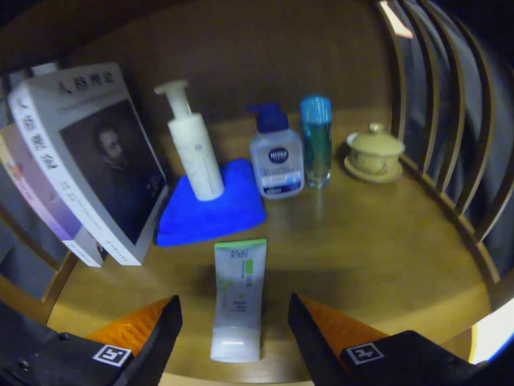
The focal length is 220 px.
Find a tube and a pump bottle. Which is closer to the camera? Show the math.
Tube: at (239, 299), depth ~ 17.5 cm
Pump bottle: at (194, 146), depth ~ 24.7 cm
Depths: 17.5 < 24.7
Closer: tube
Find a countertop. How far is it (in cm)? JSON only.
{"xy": [396, 258], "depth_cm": 17.9}
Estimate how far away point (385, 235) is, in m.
0.204
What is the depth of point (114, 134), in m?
0.216
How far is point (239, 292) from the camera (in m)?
0.182
